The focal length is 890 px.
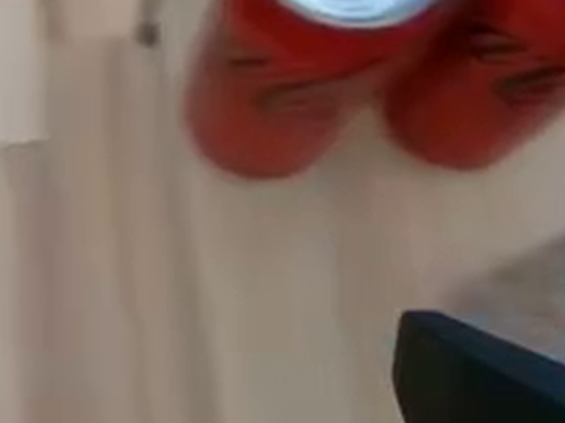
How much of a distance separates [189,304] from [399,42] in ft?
0.551

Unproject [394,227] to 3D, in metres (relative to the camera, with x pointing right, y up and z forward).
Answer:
(0.042, -0.006, 0.380)

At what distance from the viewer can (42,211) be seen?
0.391 m

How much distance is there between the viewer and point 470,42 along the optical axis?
316 millimetres

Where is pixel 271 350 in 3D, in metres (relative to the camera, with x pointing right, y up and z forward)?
(-0.006, -0.053, 0.352)

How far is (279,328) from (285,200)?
52 mm

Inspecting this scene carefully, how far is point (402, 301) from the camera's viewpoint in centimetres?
37.1

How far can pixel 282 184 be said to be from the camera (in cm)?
37.3

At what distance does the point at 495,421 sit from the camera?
0.095m

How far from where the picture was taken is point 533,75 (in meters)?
0.309

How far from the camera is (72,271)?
0.386m

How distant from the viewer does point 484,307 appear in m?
0.339

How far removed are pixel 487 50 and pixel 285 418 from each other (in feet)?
0.489

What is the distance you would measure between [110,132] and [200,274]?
0.096 meters

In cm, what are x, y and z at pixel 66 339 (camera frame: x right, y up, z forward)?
(-9.3, -5.6, 37.7)

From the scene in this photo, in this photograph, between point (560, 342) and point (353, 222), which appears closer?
point (560, 342)

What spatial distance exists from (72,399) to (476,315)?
16.2 centimetres

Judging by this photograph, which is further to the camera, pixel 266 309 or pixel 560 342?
pixel 266 309

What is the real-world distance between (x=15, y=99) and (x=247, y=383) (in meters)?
0.172

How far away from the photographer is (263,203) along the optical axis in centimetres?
36.9
